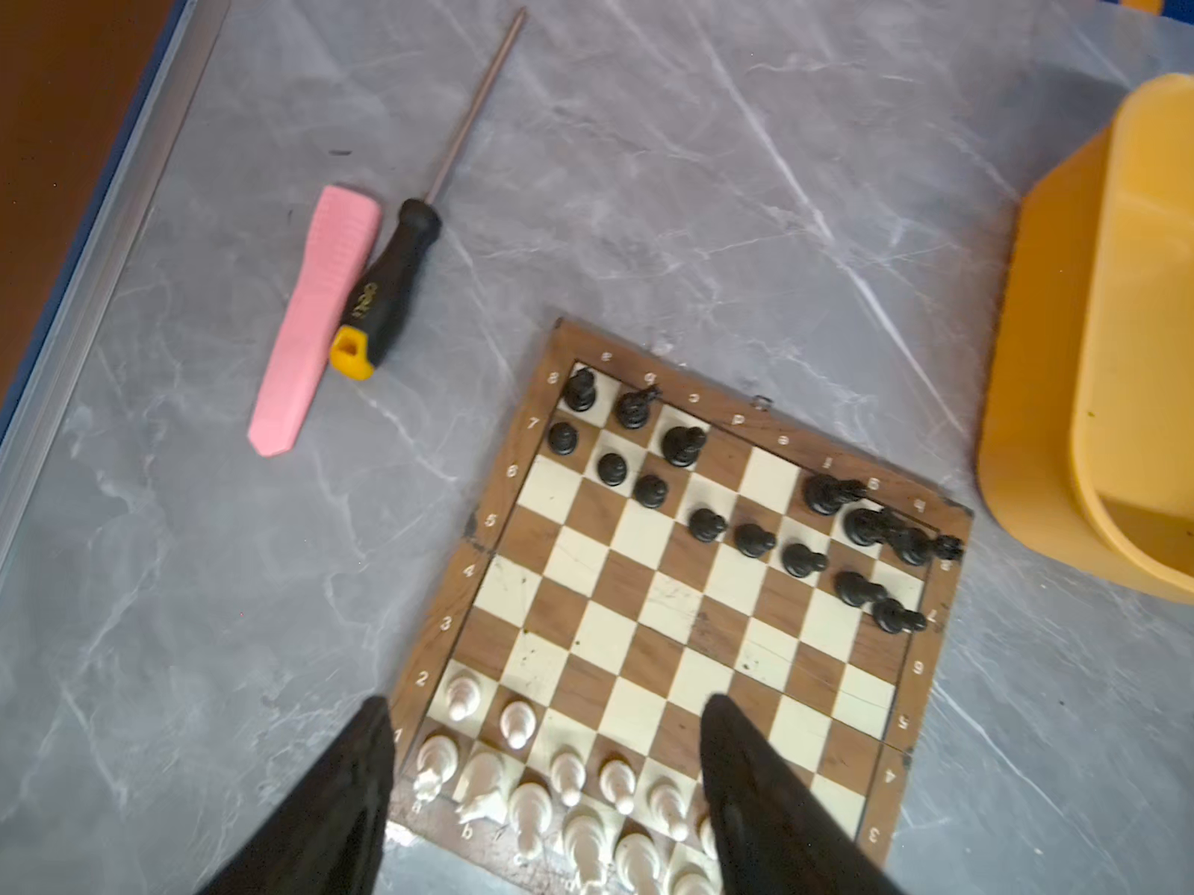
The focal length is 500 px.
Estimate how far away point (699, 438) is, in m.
0.232
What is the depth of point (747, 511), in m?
0.258
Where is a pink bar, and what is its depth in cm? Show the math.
Location: (316, 319)
Edges: (258, 450), (357, 193)
Size in the image = sqrt((357 - 258)^2 + (450 - 193)^2) = 275 px
Actual size: about 14.1 cm
Distance from the camera = focal length * actual size / size in the image = 500 * 14.1 / 275 = 25.6 cm
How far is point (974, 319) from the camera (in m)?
0.299
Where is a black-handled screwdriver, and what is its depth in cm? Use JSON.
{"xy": [393, 286], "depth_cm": 26.1}
